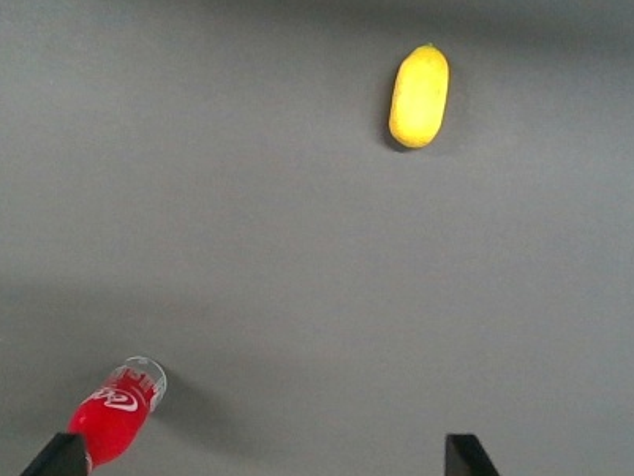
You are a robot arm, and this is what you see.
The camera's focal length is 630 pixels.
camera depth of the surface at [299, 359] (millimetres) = 601
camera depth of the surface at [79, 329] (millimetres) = 589
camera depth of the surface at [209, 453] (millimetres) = 614
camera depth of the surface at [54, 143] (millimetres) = 560
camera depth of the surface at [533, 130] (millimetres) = 571
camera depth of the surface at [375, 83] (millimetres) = 560
